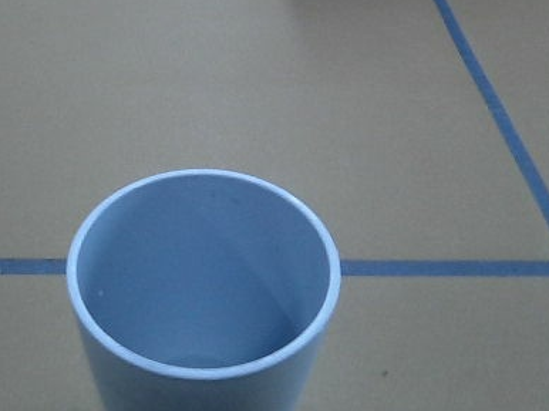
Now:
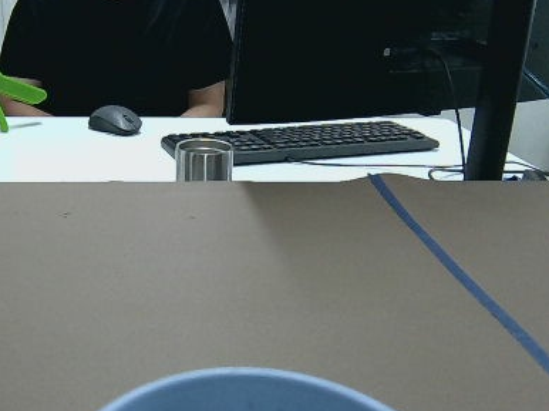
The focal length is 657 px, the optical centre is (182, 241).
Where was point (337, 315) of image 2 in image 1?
[336, 87]
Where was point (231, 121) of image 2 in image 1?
out of view
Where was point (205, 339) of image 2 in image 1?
[214, 108]
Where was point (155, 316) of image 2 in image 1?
[172, 85]
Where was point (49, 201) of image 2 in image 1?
out of view
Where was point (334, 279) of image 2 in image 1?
[342, 49]
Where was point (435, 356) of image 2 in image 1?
[414, 129]
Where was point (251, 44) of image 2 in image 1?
out of view
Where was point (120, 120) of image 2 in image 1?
out of view
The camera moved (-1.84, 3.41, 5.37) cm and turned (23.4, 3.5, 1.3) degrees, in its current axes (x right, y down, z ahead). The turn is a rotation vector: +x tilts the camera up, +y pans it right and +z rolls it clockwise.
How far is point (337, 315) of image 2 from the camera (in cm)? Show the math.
Same point in image 1: (336, 87)
Lens distortion: small
Corrected for the turn = (336, 87) rotated by (-23.4, -3.5, -1.3) degrees = (292, 357)
Disparity in x = 292 - 337 = -45 px
Pixels from centre = 292 - 182 = 110 px
Depth = (focal length * move right - pixels from centre * move ahead) / disparity = (657 * (-1.84) - 110 * 5.37) / (-45) = (-1208.88 - 590.7) / (-45) = -1799.58 / (-45) = 40.0 cm
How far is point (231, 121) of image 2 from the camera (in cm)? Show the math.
Same point in image 1: out of view, so can't triangulate
Estimated depth ≈ 67.7 cm
